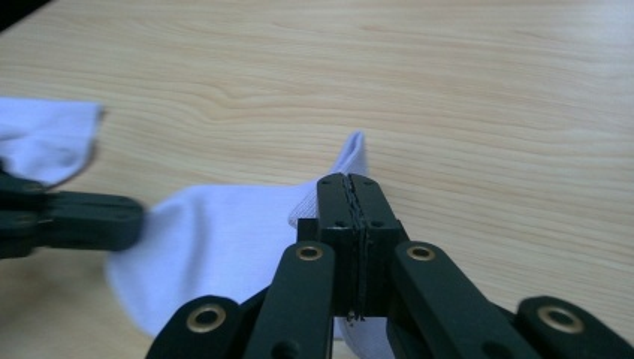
Looking at this photo, what's the depth of the spot at (401,129)?
Looking through the camera, the spot at (401,129) is about 7.8 inches away.
Which one is more in the foreground, the spot at (616,226) or the spot at (211,35)?
Measured from the camera, the closer of the spot at (616,226) and the spot at (211,35) is the spot at (616,226).
What is the depth value of the spot at (358,71)?
Seen from the camera, the spot at (358,71) lies at a depth of 9.5 inches.
From where the camera stands, is the spot at (159,105) or the spot at (126,190) closer?
Between the spot at (159,105) and the spot at (126,190), the one more in the foreground is the spot at (126,190).
If I'm looking through this camera, how far away is the spot at (435,50)?
From the lens, the spot at (435,50) is about 9.4 inches away.
For the log: distance between the spot at (616,226) and the spot at (358,71)?
The estimated distance from the spot at (358,71) to the spot at (616,226) is 6.9 inches.
